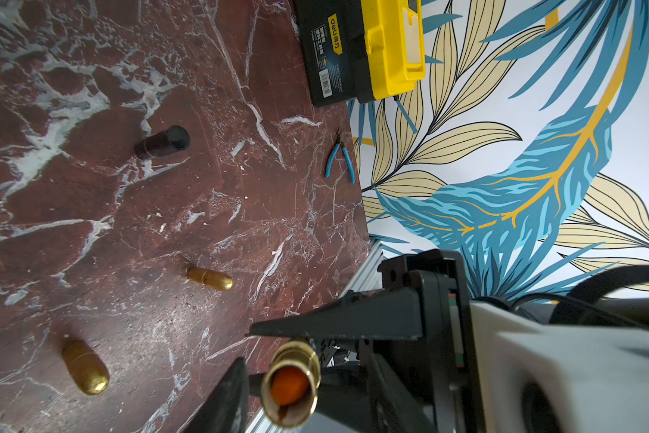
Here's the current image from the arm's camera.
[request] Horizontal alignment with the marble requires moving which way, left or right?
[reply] Left.
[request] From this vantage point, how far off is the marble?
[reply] About 22.8 cm.
